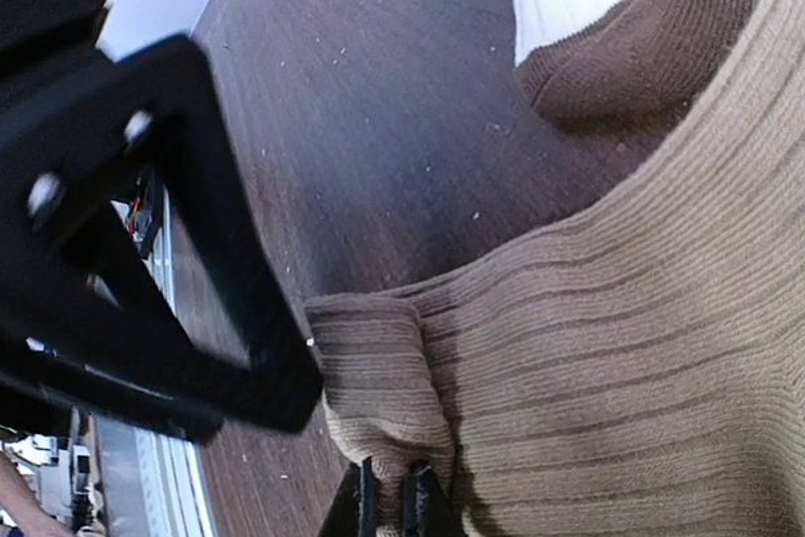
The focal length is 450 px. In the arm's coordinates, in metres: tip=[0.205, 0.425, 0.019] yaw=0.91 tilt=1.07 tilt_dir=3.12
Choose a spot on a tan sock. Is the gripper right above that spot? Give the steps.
Tan sock: at (592, 362)
Spot straight below the gripper: (413, 476)
Gap right in the picture ≈ 0.046 m
Gap up in the picture ≈ 0.022 m
Picture right, in the arm's axes = (cos(yaw), sin(yaw)) = (cos(0.91), sin(0.91)) = (0.614, 0.790)
Picture up, in the arm's axes = (-sin(yaw), cos(yaw)) = (-0.790, 0.614)
Move = gap right × picture right + gap up × picture up = 0.046 × (0.614, 0.790) + 0.022 × (-0.790, 0.614) = (0.011, 0.050) m
Target = tip + move = (0.205, 0.425) + (0.011, 0.050) = (0.216, 0.475) m
Distance to move = √(0.011² + 0.050²) = 0.051 m
Lined up (within 0.02 m)? 0.051 ≥ 0.02, so no
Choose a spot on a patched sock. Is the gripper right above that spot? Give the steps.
Patched sock: at (645, 40)
Spot straight below the gripper: (413, 476)
Gap right in the picture ≈ 0.073 m
Gap up in the picture ≈ 0.073 m
Picture right, in the arm's axes = (cos(yaw), sin(yaw)) = (cos(0.91), sin(0.91)) = (0.614, 0.790)
Picture up, in the arm's axes = (-sin(yaw), cos(yaw)) = (-0.790, 0.614)
Move = gap right × picture right + gap up × picture up = 0.073 × (0.614, 0.790) + 0.073 × (-0.790, 0.614) = (-0.013, 0.102) m
Target = tip + move = (0.205, 0.425) + (-0.013, 0.102) = (0.192, 0.527) m
Distance to move = √((-0.013)² + 0.102²) = 0.103 m
Lined up (within 0.02 m)? 0.103 ≥ 0.02, so no
